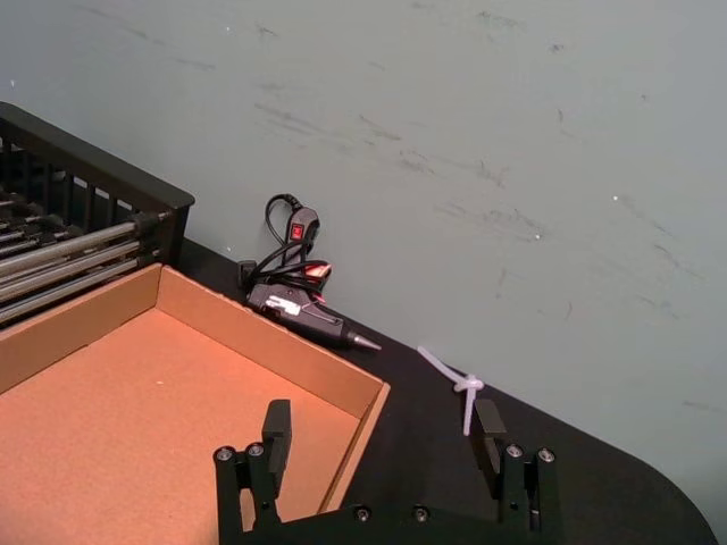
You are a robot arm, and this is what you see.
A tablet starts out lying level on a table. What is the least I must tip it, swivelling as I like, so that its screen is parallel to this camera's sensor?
~64 degrees
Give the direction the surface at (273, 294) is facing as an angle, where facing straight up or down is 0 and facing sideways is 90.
~41 degrees
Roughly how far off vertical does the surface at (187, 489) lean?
~88 degrees
